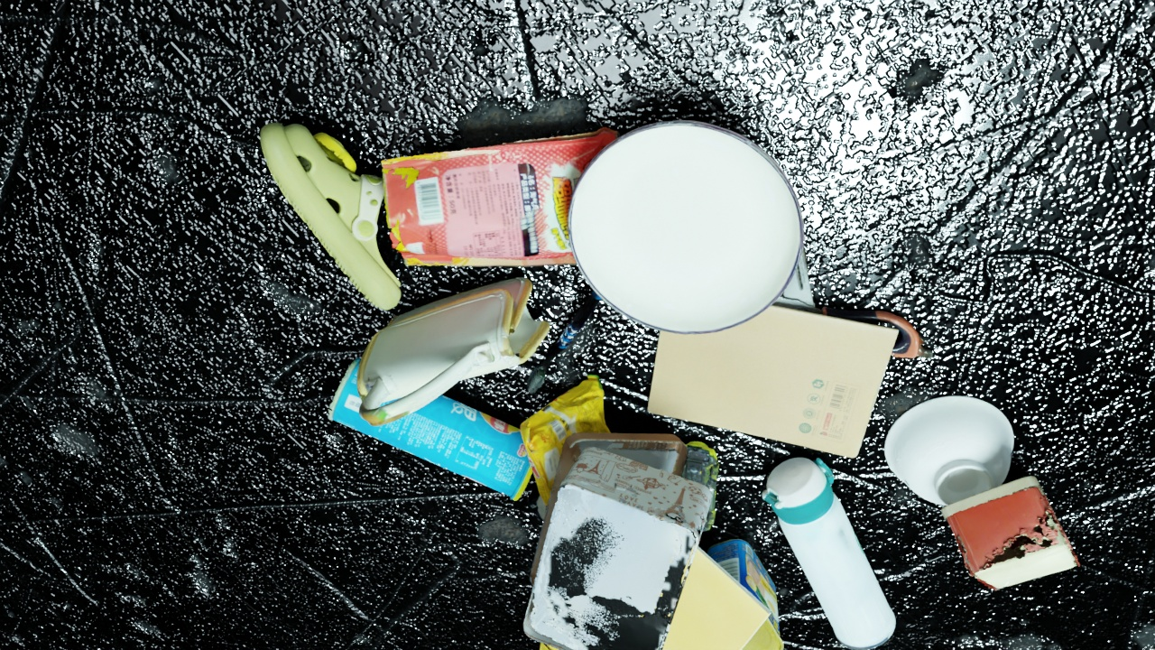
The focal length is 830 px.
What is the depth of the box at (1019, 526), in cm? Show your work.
Edge pixels: (962, 557), (1059, 521)
Real size across the view ~ 9.5 cm
Apparent size = sqrt((1059 - 962)**2 + (557 - 521)**2) = 103 px
Distance from the camera = focal length * real size / apparent size = 830 * 9.5 / 103 = 76.6 cm
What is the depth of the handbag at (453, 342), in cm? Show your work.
Edge pixels: (359, 408), (549, 324)
Real size across the view ~ 18.5 cm
Apparent size = sqrt((549 - 359)**2 + (408 - 324)**2) = 208 px
Distance from the camera = focal length * real size / apparent size = 830 * 18.5 / 208 = 73.8 cm
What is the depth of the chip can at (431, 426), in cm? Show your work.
Edge pixels: (337, 388), (532, 473)
Real size across the view ~ 21.8 cm
Apparent size = sqrt((532 - 337)**2 + (473 - 388)**2) = 213 px
Distance from the camera = focal length * real size / apparent size = 830 * 21.8 / 213 = 84.9 cm
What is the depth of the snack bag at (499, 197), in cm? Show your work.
Edge pixels: (381, 170), (616, 137)
Real size across the view ~ 20.8 cm
Apparent size = sqrt((616 - 381)**2 + (170 - 137)**2) = 237 px
Distance from the camera = focal length * real size / apparent size = 830 * 20.8 / 237 = 72.8 cm
